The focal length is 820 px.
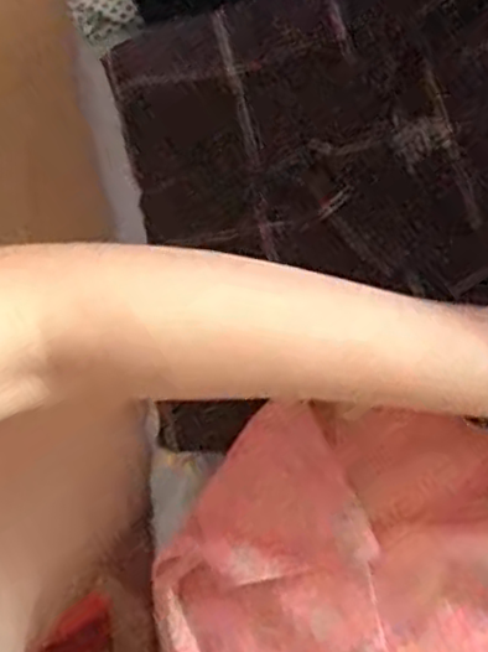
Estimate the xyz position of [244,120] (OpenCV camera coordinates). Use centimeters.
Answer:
(0.0, -12.9, 50.5)

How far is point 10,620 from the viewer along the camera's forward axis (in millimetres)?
511

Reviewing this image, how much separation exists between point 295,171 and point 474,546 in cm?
23.3

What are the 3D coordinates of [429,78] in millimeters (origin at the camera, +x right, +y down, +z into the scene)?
(116, -155, 494)

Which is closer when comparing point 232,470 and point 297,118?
point 232,470

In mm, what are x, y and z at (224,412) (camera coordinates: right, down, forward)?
(-10, 46, 481)

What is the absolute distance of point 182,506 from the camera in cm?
46.4

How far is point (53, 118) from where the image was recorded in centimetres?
155.2

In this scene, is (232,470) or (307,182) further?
(307,182)

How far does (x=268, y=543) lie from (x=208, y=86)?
269 mm

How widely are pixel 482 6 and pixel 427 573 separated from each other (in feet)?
1.076

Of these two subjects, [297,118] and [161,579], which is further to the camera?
[297,118]

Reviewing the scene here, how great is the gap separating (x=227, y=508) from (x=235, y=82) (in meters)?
0.254

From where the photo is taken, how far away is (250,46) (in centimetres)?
51.3

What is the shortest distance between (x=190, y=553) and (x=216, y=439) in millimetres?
60

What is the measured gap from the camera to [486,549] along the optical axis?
0.449m

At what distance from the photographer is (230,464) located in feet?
1.496

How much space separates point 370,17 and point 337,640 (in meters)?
0.363

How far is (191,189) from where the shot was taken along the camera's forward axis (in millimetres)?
499

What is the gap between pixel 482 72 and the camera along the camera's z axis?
1.573ft

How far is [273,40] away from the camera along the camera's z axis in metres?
0.515
